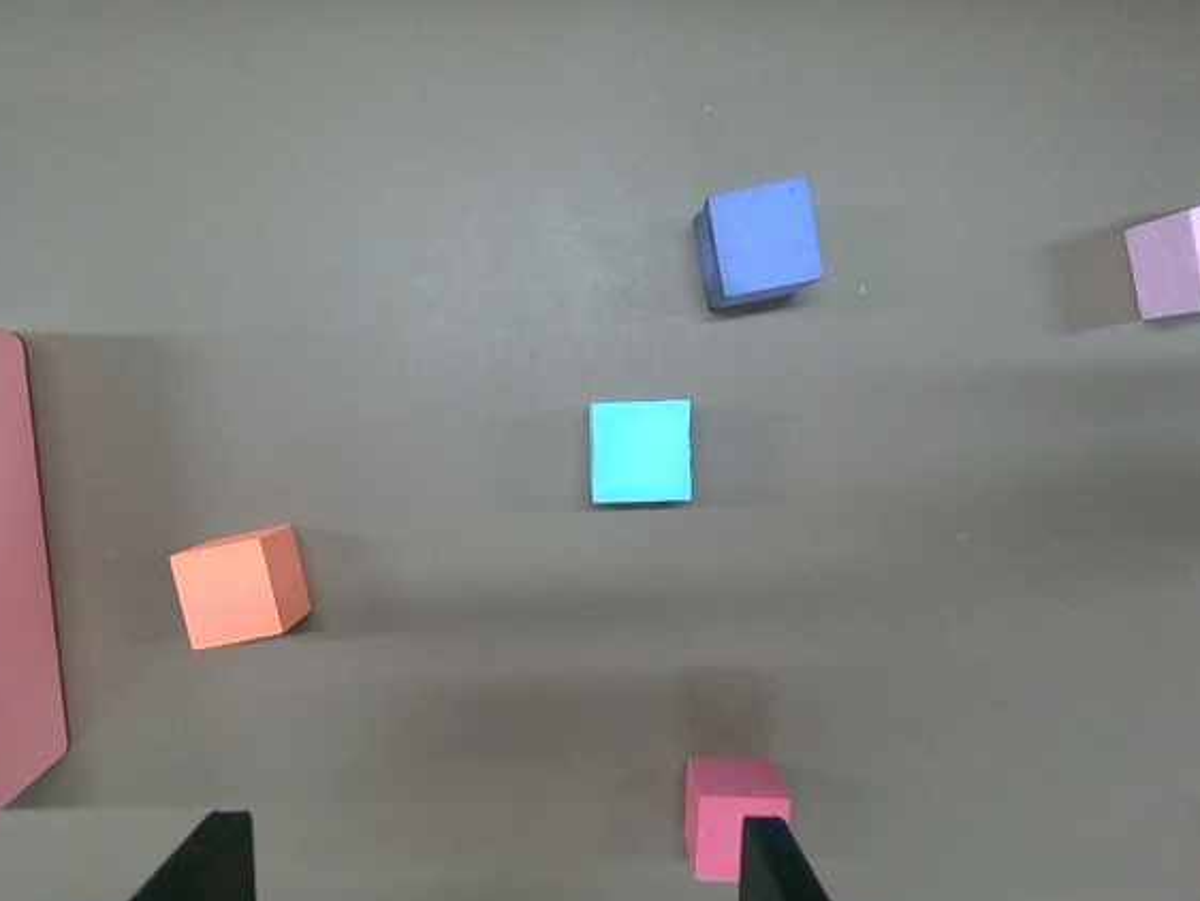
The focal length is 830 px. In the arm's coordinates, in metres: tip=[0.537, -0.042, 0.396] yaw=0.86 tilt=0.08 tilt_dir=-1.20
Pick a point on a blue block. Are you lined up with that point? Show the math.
Blue block: pixel (752, 233)
Where the gripper would land: (562, 516)
Offset right in the picture ≈ 0.115 m
Offset up in the picture ≈ 0.173 m
Picture right, in the arm's axes = (cos(yaw), sin(yaw)) = (cos(0.86), sin(0.86)) = (0.652, 0.758)
Picture up, in the arm's axes = (-sin(yaw), cos(yaw)) = (-0.758, 0.652)
Move = offset right · picture right + offset up · picture up = 0.115 · (0.652, 0.758) + 0.173 · (-0.758, 0.652) = (-0.056, 0.200) m
Goal = tip + move = (0.537, -0.042) + (-0.056, 0.200) = (0.481, 0.158) m
Distance to move = √((-0.056)² + 0.200²) = 0.208 m
Lined up (within 0.02 m)? 0.208 ≥ 0.02, so no
